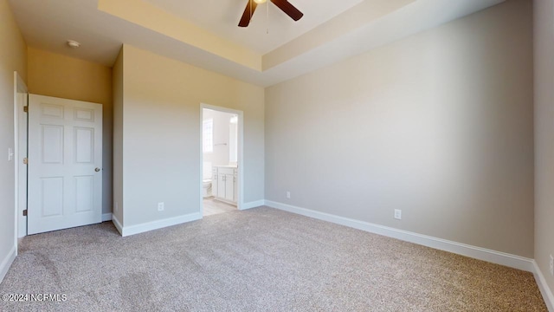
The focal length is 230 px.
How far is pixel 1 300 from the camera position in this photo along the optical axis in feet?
5.49

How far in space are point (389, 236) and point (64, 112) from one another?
4.98 metres

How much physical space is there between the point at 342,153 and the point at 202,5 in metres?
2.77

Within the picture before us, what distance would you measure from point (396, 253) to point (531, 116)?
6.09ft

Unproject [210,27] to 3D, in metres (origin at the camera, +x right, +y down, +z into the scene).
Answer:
(-0.92, -1.79, 3.15)

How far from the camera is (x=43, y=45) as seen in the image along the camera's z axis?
3094 millimetres

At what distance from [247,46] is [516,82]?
11.0 feet

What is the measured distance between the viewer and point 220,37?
3.40 meters

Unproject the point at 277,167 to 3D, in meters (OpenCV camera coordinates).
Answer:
(0.01, 0.24, 4.68)

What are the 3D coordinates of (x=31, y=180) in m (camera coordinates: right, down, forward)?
(-3.37, 0.34, 3.10)

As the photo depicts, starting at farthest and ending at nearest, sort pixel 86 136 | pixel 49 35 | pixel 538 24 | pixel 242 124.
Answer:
pixel 242 124 → pixel 86 136 → pixel 49 35 → pixel 538 24

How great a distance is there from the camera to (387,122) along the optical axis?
308 centimetres

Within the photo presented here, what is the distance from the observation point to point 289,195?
4441 millimetres

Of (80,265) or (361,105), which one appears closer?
(80,265)

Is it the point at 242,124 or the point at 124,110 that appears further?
the point at 242,124

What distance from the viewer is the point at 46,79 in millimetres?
3283

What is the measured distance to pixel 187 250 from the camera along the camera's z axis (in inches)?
102

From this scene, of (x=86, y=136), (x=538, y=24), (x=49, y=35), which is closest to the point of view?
(x=538, y=24)

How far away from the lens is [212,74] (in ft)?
13.4

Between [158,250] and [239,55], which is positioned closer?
[158,250]

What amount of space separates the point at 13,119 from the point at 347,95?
4068 mm

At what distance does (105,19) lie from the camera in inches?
99.0

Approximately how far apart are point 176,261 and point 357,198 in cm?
254
